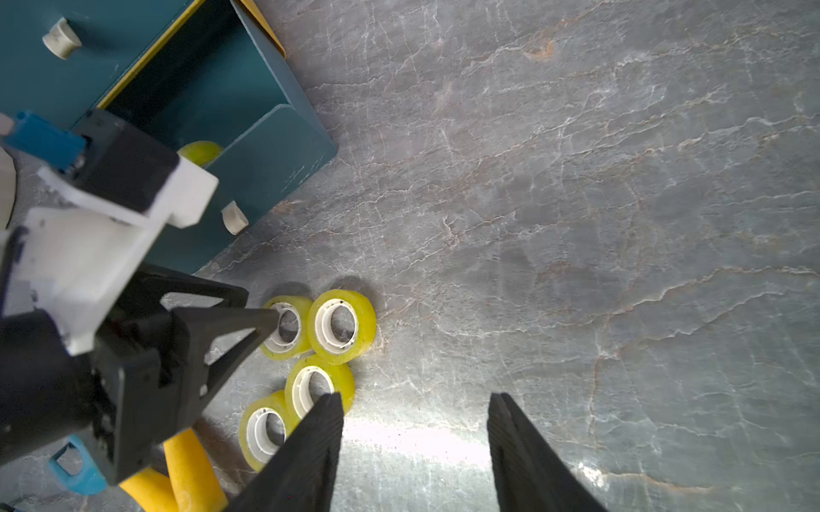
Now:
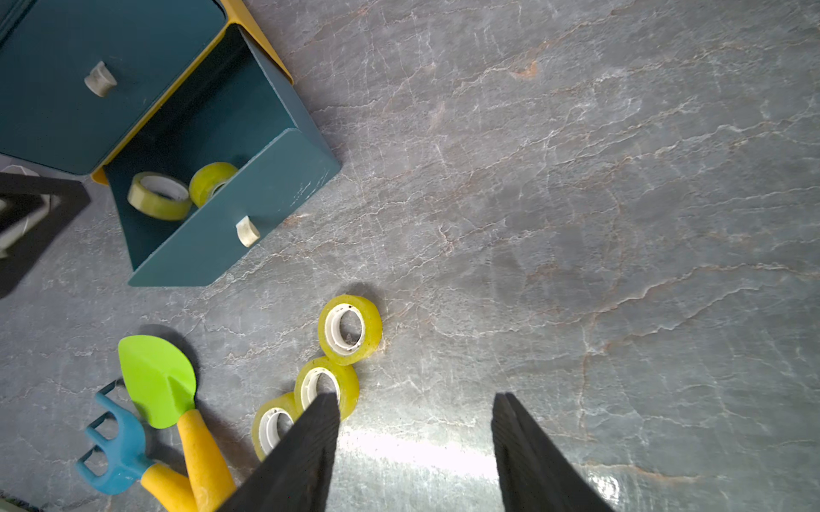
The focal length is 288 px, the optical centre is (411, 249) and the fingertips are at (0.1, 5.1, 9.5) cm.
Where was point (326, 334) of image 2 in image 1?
[317, 331]
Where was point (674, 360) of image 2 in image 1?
[691, 366]
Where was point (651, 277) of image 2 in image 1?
[669, 279]
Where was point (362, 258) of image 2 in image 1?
[360, 250]
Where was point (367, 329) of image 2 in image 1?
[360, 325]
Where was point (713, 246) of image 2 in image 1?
[736, 247]
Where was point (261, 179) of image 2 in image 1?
[249, 160]
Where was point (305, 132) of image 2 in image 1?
[298, 110]
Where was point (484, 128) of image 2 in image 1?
[495, 113]
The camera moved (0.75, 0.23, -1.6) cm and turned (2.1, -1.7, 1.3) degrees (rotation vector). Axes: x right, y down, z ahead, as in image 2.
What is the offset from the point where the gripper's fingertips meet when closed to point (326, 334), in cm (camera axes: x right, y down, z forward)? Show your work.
Same point in image 1: (317, 331)
Lens distortion: small
Without the rotation = (317, 331) rotated by (-2.1, 1.7, -1.3) degrees = (327, 344)
Parallax in y = 344 − 334 = 10 px
Pixels from centre = 344 − 249 = 95 px
Depth = (focal length × move down − pixels from centre × move ahead) / parallax = (288 × 0.23 − 95 × (-1.6)) / 10 = (66.24 − (-152)) / 10 = 218.24 / 10 = 21.8 cm
Right of the camera ≈ -6.4 cm
Down from the camera ≈ 6.0 cm
From the fingertips = (right, down, depth) − fingertips = (-6.4, 6.0, 21.8) − (0.1, 5.1, 9.5) = (-6.5, 0.9, 12.3) cm
Between the fingers? no
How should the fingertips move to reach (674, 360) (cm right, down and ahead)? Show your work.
Same point in image 1: (691, 366)
Lens distortion: small
Without the rotation = (691, 366) rotated by (-2.1, 1.7, -1.3) degrees = (716, 375)
Parallax in x = 716 − 674 = 42 px
Pixels from centre = 716 − 411 = 305 px
Depth = (focal length × move right − pixels from centre × move ahead) / parallax = (288 × 0.75 − 305 × (-1.6)) / 42 = (216 − (-488)) / 42 = 704 / 42 = 16.8 cm
Right of the camera ≈ 15.4 cm
Down from the camera ≈ 6.1 cm
From the fingertips = (right, down, depth) − fingertips = (15.4, 6.1, 16.8) − (0.1, 5.1, 9.5) = (15.3, 1.0, 7.3) cm
Between the fingers? no
